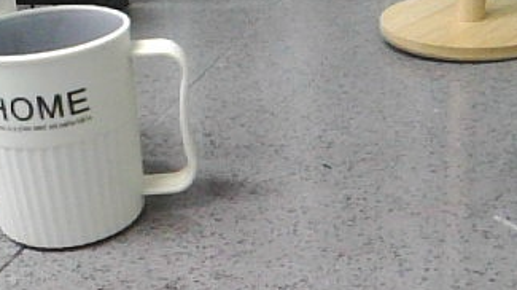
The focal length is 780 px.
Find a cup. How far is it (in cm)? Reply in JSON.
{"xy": [46, 70], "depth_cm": 32.5}
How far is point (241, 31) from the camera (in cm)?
65.6
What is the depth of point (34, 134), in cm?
34.1
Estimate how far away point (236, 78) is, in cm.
55.8
